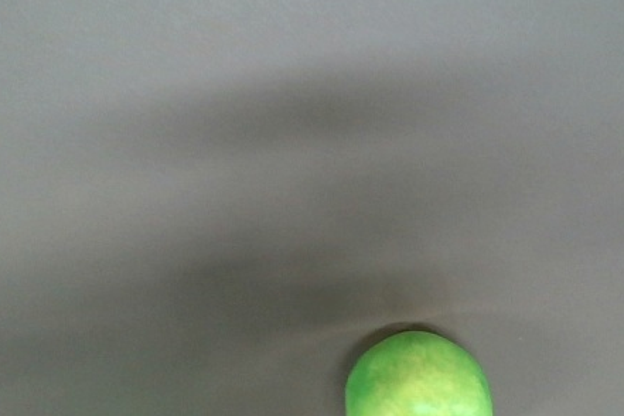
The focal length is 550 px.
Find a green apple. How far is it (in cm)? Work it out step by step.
Location: (418, 392)
Edge pixels: (345, 408), (491, 408)
Size in the image = 491 - 345 = 146 px
Physical size ≈ 7.6 cm
Depth = focal length × physical size / size in the image = 550 × 7.6 / 146 = 28.6 cm
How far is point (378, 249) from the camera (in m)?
0.302
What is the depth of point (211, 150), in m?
0.276
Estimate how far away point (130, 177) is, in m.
0.281
